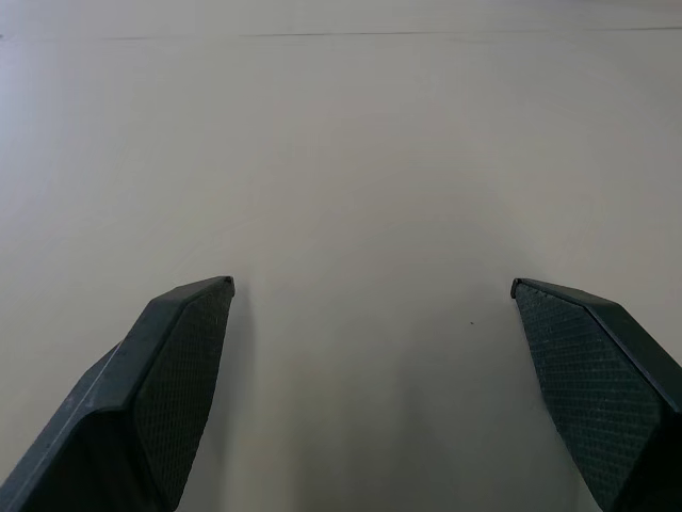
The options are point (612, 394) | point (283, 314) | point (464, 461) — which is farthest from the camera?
point (283, 314)

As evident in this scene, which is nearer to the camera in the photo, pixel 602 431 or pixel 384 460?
pixel 602 431

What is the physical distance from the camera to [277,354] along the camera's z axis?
99mm

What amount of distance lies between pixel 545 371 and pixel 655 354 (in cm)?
2.3

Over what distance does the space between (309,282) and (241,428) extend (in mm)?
40

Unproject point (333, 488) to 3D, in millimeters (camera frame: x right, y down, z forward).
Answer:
(-2, 46, 83)

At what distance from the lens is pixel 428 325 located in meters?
0.102

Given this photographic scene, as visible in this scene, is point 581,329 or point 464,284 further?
point 464,284

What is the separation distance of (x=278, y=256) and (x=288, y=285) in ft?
0.035

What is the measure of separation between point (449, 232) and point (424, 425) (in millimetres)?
56

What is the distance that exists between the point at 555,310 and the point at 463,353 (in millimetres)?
24

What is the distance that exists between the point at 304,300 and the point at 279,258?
0.053ft

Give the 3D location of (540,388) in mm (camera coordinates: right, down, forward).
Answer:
(43, 28, 90)

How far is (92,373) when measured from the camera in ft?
0.201

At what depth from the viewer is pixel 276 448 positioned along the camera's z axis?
0.087 metres

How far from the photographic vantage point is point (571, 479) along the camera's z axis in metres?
0.081

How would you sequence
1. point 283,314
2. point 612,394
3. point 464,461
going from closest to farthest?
point 612,394 < point 464,461 < point 283,314

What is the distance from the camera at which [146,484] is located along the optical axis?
60 millimetres

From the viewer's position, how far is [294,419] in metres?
0.090

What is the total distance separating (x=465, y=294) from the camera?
107 millimetres

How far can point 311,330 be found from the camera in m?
0.102

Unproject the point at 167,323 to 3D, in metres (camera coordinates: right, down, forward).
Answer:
(-0.028, 0.011, 0.068)

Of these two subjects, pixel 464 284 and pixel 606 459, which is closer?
pixel 606 459
